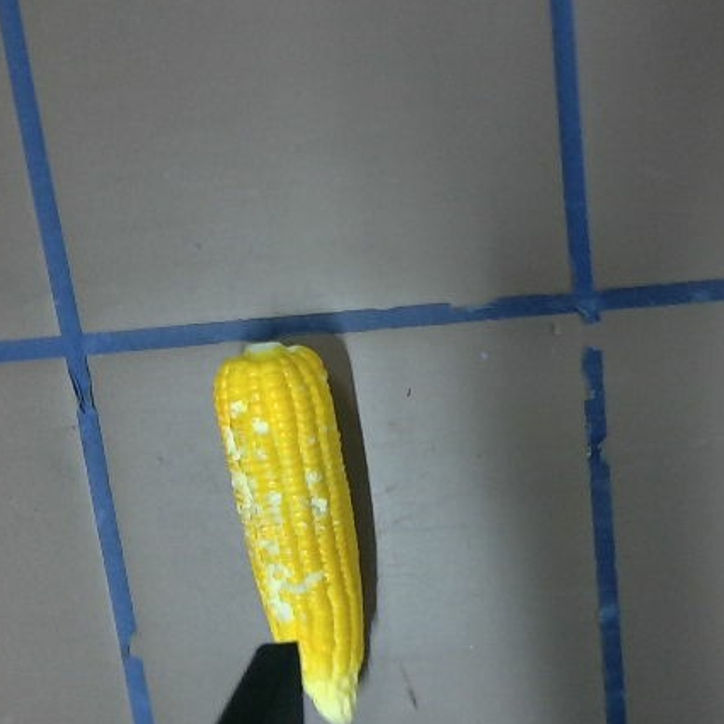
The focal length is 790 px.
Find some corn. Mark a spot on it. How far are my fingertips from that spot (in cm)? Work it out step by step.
Where the fingertips would meet: at (536, 659), depth: about 16.0 cm
Corn: at (271, 390), depth: about 32.1 cm
Ahead = object depth - fingertip depth = 32.1 - 16.0 = 16.1 cm
Right of the fingertips: about -9.5 cm
Down from the fingertips: about -5.1 cm
Straight-line distance = sqrt(ahead^2 + right^2 + down^2) = sqrt(16.1^2 + (-9.5)^2 + (-5.1)^2) = 19.4 cm
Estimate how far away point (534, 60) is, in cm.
34.3
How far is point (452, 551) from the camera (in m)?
0.388
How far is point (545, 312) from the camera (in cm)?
36.5
